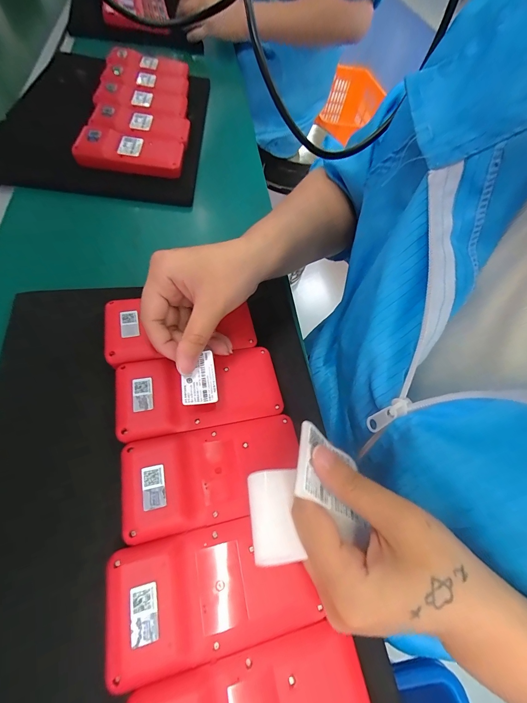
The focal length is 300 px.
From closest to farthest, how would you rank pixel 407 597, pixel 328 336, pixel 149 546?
pixel 407 597 → pixel 149 546 → pixel 328 336

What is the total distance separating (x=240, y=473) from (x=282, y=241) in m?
0.177

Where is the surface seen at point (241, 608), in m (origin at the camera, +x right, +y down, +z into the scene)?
(-0.013, 0.147, 0.172)

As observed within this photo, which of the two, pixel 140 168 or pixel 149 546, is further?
pixel 140 168

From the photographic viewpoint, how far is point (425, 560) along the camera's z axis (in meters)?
0.136

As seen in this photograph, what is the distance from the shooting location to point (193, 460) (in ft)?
0.677

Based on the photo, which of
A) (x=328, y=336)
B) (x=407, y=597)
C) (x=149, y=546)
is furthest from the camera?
(x=328, y=336)

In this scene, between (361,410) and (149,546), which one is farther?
(361,410)

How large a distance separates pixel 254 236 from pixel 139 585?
236 mm

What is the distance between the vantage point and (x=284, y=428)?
0.756ft

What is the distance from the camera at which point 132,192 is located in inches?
14.52

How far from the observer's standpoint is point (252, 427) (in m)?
0.227

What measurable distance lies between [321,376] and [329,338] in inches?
1.79

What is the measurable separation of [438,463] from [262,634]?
0.137m

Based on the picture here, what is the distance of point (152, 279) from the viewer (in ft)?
0.667

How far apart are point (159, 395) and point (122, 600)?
4.62 inches

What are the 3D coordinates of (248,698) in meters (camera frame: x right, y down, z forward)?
(-0.008, 0.178, 0.155)

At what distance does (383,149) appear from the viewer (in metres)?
0.223

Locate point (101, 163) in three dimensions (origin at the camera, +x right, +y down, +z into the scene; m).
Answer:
(-0.191, -0.222, 0.356)

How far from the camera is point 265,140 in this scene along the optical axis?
30.14 inches

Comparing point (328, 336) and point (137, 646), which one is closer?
point (137, 646)

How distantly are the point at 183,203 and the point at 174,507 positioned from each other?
1.121 ft

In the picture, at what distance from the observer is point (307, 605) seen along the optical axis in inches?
7.03
